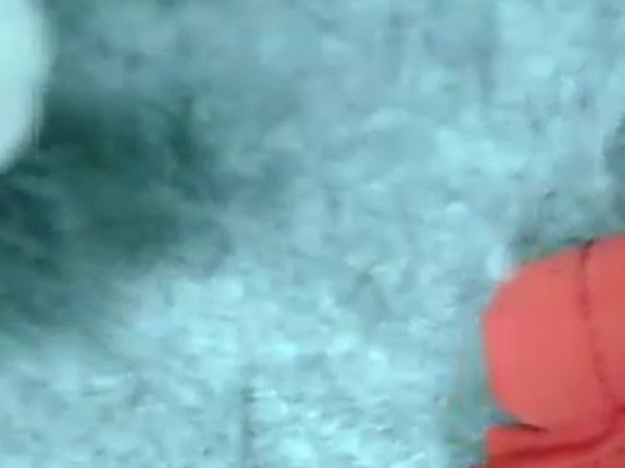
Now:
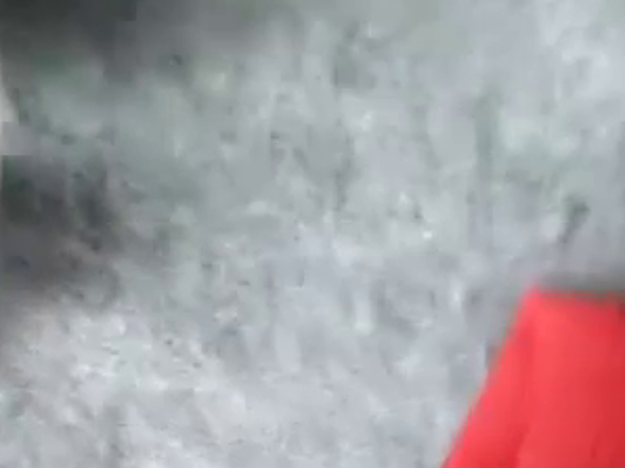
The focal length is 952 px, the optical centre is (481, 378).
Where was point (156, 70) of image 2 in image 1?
out of view
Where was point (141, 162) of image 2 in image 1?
[230, 78]
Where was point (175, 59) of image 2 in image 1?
out of view
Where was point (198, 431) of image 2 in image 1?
[337, 398]
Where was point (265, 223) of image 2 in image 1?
[392, 136]
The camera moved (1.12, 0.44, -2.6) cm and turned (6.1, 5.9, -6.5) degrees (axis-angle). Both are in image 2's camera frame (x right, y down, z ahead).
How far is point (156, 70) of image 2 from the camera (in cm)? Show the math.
Same point in image 1: out of view, so can't triangulate
Estimated depth ≈ 11.3 cm
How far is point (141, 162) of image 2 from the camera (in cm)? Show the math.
Same point in image 1: (230, 78)
Lens distortion: small
Corrected for the turn = (230, 78) rotated by (-6.1, -5.9, 6.5) degrees = (162, 147)
Parallax in x = 162 − 141 = 21 px
Pixels from centre = 162 − 481 = -319 px
Depth = (focal length × move right − pixels from centre × move ahead) ÷ parallax = (952 × 1.12 − (-319) × (-2.6)) ÷ 21 = (1066.24 − 829.4) ÷ 21 = 236.84 ÷ 21 = 11.3 cm
